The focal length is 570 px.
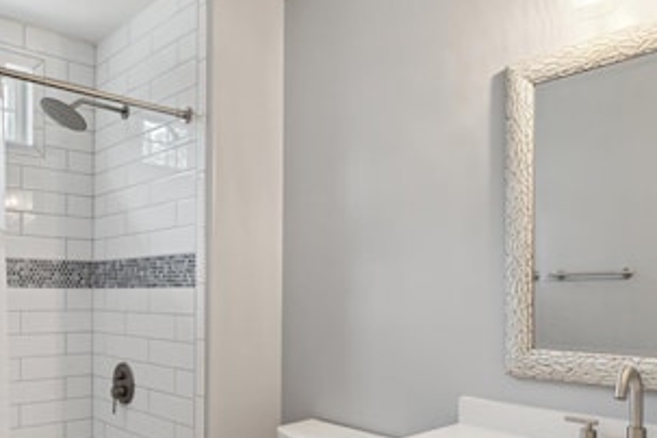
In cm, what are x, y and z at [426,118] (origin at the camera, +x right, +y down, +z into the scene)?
(28, -29, 184)

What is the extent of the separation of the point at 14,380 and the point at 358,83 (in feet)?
6.15

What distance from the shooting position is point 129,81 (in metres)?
2.51

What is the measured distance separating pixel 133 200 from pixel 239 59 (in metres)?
0.74

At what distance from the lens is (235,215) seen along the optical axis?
2085mm

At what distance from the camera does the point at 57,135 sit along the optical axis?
257cm

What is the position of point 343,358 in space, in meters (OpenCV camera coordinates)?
(0.05, 0.49, 1.95)

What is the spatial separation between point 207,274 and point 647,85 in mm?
1367

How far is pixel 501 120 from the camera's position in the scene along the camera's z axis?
167cm

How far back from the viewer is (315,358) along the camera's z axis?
2.04m

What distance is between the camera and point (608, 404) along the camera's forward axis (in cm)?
139

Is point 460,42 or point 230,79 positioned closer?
point 460,42

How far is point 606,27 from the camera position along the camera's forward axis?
5.04 feet

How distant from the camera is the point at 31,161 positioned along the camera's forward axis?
8.16ft

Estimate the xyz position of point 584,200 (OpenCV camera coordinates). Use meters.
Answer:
(0.63, -0.03, 1.51)

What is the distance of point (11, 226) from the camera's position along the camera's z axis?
2.38 meters

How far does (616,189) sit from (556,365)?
17.7 inches

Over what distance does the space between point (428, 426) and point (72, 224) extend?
1839 mm

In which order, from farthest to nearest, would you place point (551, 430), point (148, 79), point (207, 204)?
point (148, 79) > point (207, 204) > point (551, 430)

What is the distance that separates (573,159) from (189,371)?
139cm

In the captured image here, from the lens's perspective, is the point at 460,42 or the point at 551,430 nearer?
the point at 551,430

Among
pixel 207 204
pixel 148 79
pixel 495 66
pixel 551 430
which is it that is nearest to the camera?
pixel 551 430

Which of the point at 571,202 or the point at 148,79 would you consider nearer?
the point at 571,202
